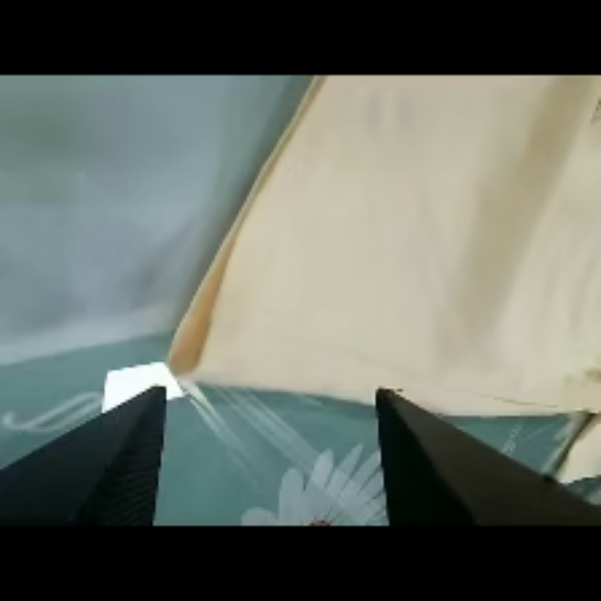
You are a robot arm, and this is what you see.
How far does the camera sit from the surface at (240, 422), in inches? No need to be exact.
Around 9 inches
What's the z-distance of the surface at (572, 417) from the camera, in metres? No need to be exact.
Around 0.47 metres
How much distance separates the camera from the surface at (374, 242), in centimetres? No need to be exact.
Around 24 centimetres
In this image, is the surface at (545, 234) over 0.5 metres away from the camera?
No
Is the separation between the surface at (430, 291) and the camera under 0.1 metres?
No
